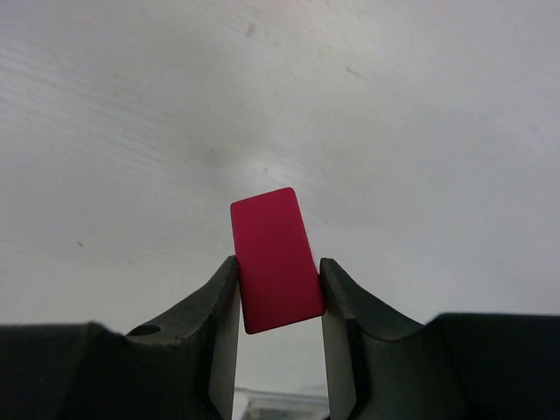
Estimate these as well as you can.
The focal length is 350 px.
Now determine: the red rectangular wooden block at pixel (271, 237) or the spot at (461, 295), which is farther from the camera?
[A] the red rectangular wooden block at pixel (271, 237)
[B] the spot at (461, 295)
[B] the spot at (461, 295)

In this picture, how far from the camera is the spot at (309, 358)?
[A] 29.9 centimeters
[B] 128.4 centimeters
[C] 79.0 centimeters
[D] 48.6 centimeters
[A] 29.9 centimeters

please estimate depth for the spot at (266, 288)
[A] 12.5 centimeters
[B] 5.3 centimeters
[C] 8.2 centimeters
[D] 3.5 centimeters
[A] 12.5 centimeters

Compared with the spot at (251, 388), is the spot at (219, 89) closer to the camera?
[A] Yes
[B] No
[A] Yes

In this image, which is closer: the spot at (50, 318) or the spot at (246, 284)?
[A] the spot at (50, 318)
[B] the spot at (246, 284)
[B] the spot at (246, 284)

